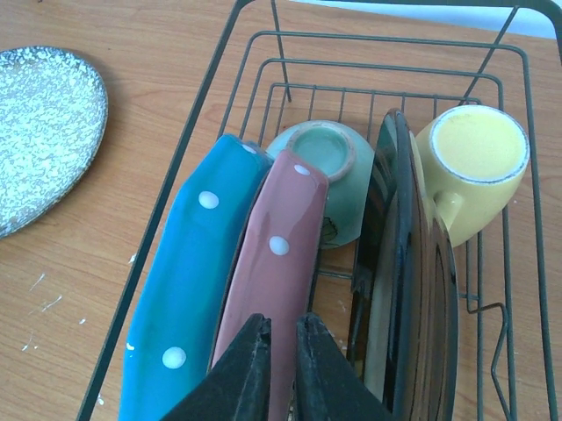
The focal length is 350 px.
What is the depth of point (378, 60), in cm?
39.7
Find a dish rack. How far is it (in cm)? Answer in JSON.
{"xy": [290, 88], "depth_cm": 39.3}
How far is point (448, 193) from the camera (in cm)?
21.0
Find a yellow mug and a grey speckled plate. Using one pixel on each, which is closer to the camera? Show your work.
Yellow mug: pixel (472, 148), depth: about 20.4 cm
Grey speckled plate: pixel (54, 96), depth: about 41.5 cm
Compare the depths: 20.4 < 41.5
Closer to the camera: yellow mug
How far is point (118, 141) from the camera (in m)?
0.388
